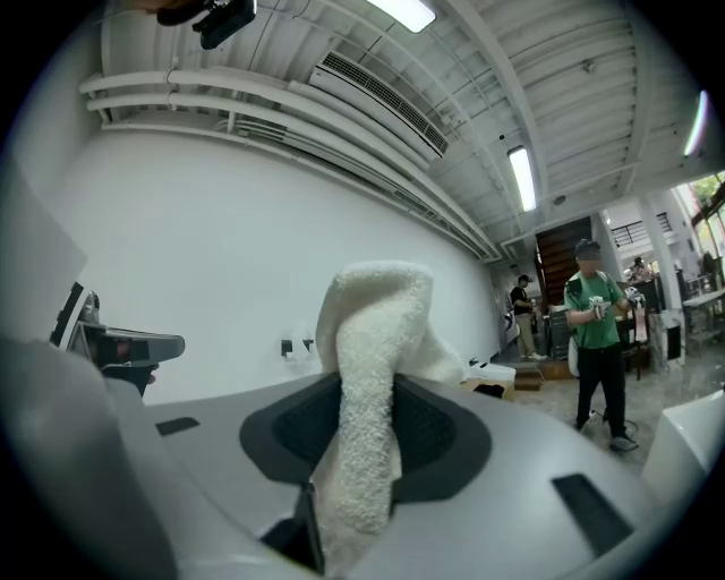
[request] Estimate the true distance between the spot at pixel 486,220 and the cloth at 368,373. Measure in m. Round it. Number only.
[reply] 3.5
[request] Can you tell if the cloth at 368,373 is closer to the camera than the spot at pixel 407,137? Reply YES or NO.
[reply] YES
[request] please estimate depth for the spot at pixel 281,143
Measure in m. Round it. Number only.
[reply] 1.1
